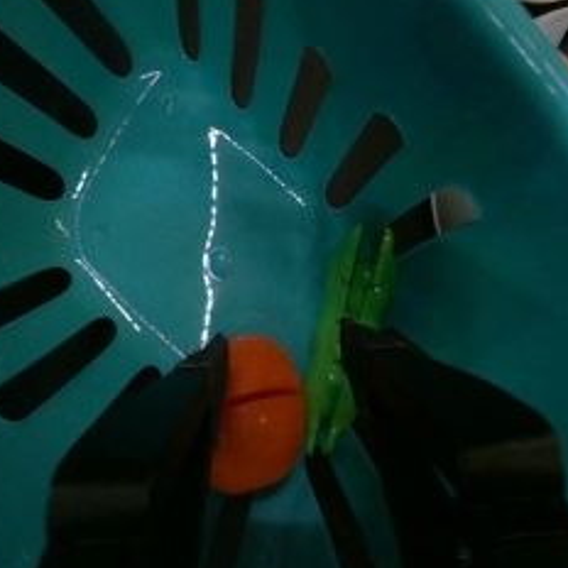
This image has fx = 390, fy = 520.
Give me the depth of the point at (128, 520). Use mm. 69
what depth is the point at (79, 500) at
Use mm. 69
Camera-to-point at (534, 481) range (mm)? 73
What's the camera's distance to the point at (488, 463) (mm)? 72
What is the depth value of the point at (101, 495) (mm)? 69
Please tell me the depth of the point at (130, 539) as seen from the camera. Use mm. 69
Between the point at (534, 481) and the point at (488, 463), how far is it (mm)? 9
